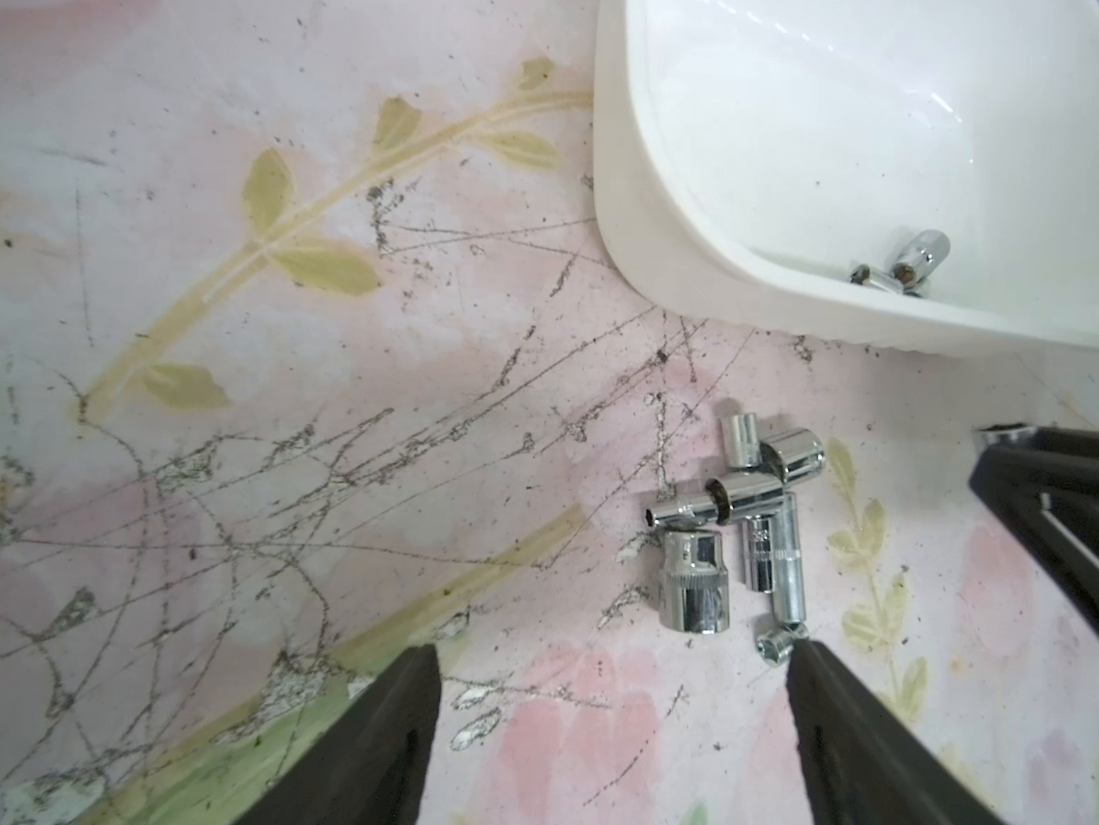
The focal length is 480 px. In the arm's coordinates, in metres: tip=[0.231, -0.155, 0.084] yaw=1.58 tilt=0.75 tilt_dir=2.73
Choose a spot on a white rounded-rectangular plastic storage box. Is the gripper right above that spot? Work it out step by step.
White rounded-rectangular plastic storage box: at (813, 121)
Spot straight below the gripper: (544, 609)
Gap right in the picture ≈ 0.119 m
Gap up in the picture ≈ 0.195 m
Picture right, in the arm's axes = (cos(yaw), sin(yaw)) = (cos(1.58), sin(1.58)) = (-0.009, 1.000)
Picture up, in the arm's axes = (-sin(yaw), cos(yaw)) = (-1.000, -0.009)
Move = gap right * picture right + gap up * picture up = 0.119 * (-0.009, 1.000) + 0.195 * (-1.000, -0.009) = (-0.196, 0.117) m
New position = tip + move = (0.231, -0.155) + (-0.196, 0.117) = (0.035, -0.038) m
Length of the move = sqrt((-0.196)^2 + 0.117^2) = 0.228 m
Lined up (within 0.02 m)? 0.228 >= 0.02, so no
